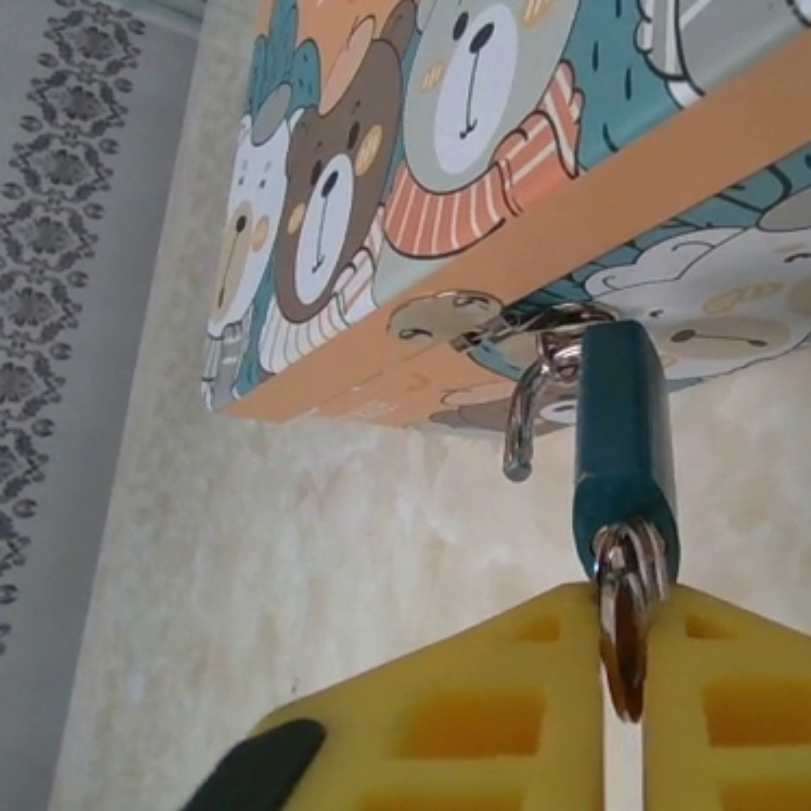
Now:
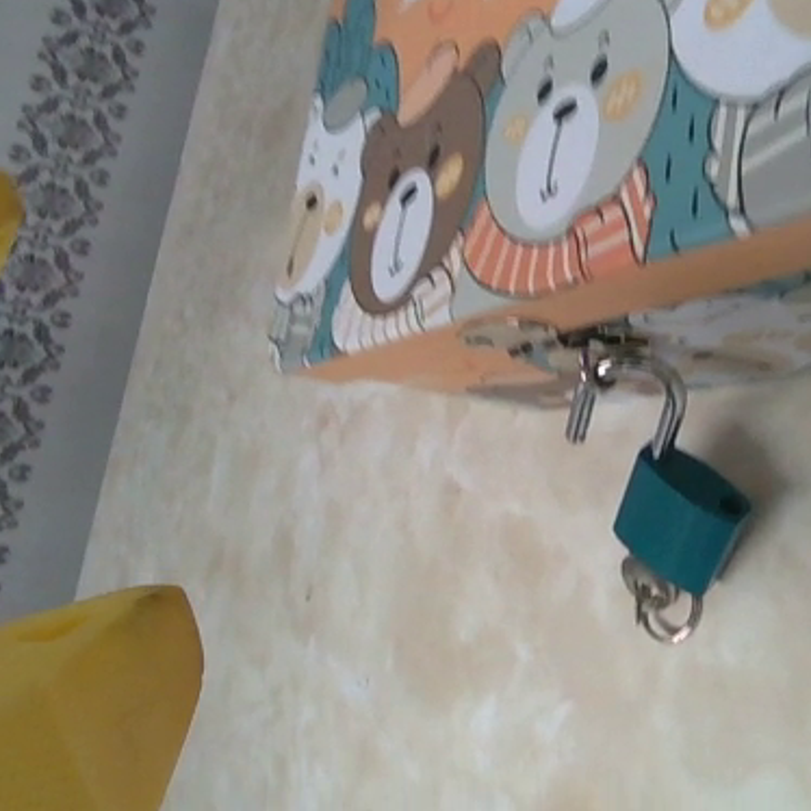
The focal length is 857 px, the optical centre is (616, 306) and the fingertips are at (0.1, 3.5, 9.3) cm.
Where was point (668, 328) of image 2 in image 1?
[636, 296]
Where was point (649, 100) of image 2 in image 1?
out of view
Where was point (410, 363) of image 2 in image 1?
[354, 383]
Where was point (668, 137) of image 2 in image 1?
[593, 22]
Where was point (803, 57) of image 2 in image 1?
out of view
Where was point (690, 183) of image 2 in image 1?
[621, 64]
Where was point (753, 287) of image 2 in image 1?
[719, 204]
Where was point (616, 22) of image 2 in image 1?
out of view
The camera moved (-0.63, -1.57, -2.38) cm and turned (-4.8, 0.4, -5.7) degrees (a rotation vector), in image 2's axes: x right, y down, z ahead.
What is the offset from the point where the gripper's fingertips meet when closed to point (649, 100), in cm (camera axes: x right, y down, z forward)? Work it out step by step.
Match in image 1: out of view, so can't triangulate
Depth ≈ 11.6 cm
Right of the camera = (x − centre x) × depth / focal length = (649 − 616) × 11.6 / 857 = 0.4 cm
Down from the camera = (y − centre y) × depth / focal length = (100 − 306) × 11.6 / 857 = -2.8 cm
From the fingertips = (right, down, depth) − fingertips = (0.4, -2.8, 11.6) − (0.1, 3.5, 9.3) = (0.3, -6.3, 2.3) cm
Between the fingers? no
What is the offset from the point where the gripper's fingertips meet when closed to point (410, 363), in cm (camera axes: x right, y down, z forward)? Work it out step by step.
Match in image 1: (354, 383)
Lens distortion: small
Without the rotation = (354, 383) rotated by (4.8, -0.4, 5.7) degrees = (345, 285)
Shift in y = 285 − 363 = -78 px
Pixels from centre = 285 − 306 = -21 px
Depth = (focal length × move down − pixels from centre × move ahead) / shift = (857 × (-1.57) − (-21) × (-2.38)) / (-78) = (-1345.49 − 49.98) / (-78) = -1395.47 / (-78) = 17.9 cm
Right of the camera = (x − centre x) × depth / focal length = (410 − 616) × 17.9 / 857 = -4.3 cm
Down from the camera = (y − centre y) × depth / focal length = (363 − 306) × 17.9 / 857 = 1.2 cm
From the fingertips = (right, down, depth) − fingertips = (-4.3, 1.2, 17.9) − (0.1, 3.5, 9.3) = (-4.4, -2.3, 8.6) cm
Between the fingers? no
